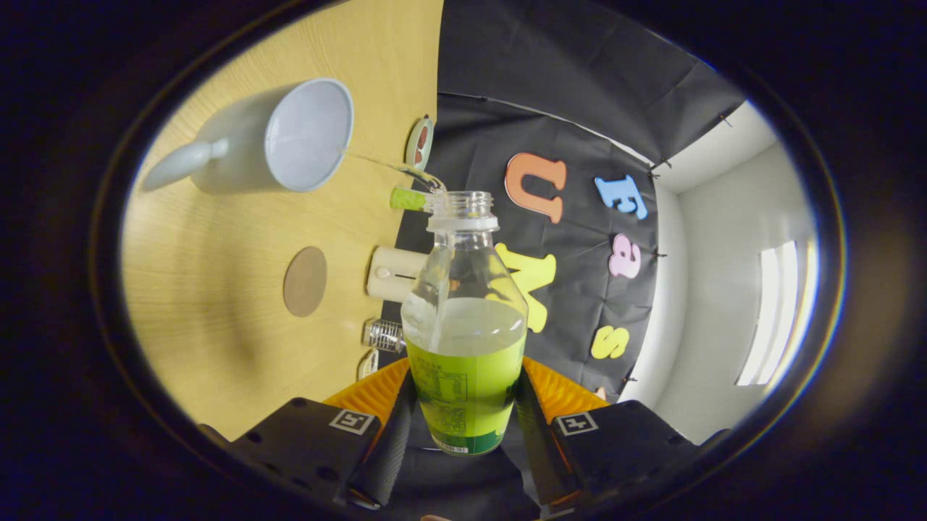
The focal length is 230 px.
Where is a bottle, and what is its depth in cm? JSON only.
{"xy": [465, 308], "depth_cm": 9.6}
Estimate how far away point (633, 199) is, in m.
1.010
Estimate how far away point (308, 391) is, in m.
0.293
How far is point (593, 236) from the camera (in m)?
0.953
